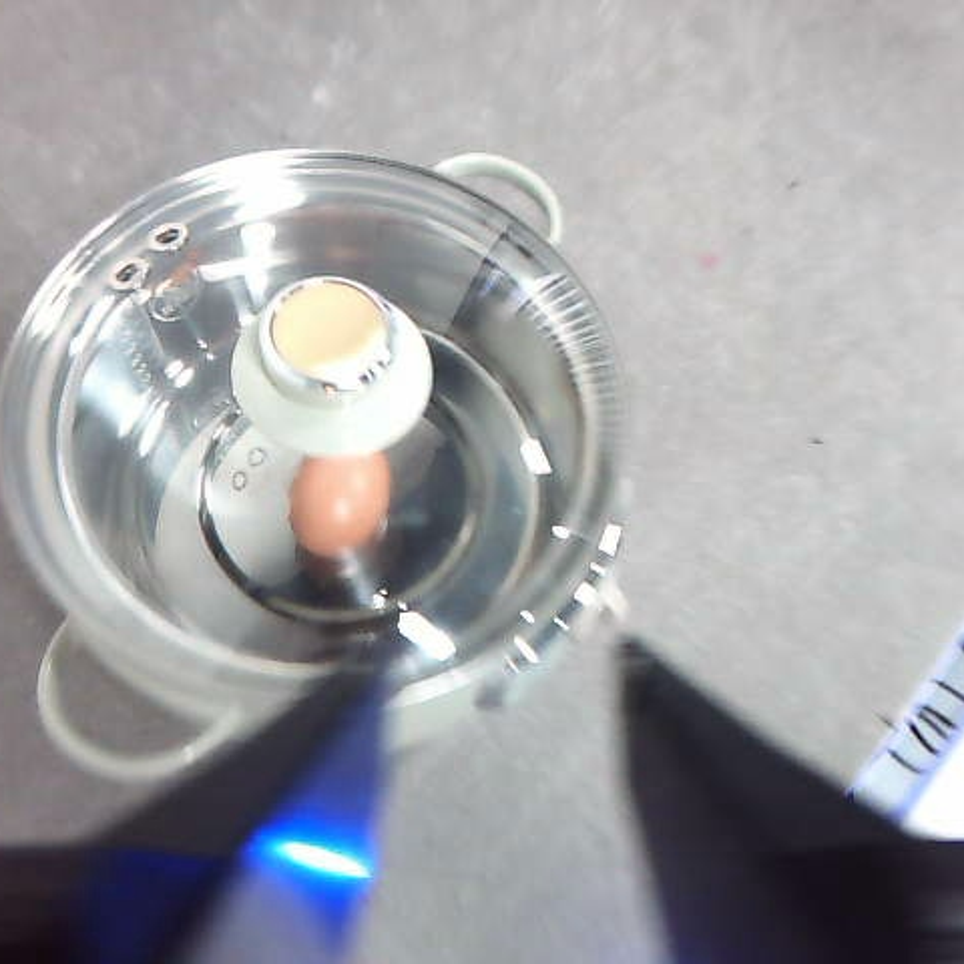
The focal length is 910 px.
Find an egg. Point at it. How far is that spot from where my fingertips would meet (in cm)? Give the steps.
Where the fingertips would meet: at (500, 667), depth ~ 13.3 cm
Egg: at (340, 493), depth ~ 37.3 cm
Ahead = object depth - fingertip depth = 37.3 - 13.3 = 24.0 cm
Right of the fingertips ~ -6.6 cm
Down from the fingertips ~ -2.3 cm
Straight-line distance = sqrt(ahead**2 + right**2 + down**2) = sqrt(24.0**2 + (-6.6)**2 + (-2.3)**2) = 25.0 cm
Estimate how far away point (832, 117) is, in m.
0.64
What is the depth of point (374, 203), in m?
0.41
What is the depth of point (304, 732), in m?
0.10
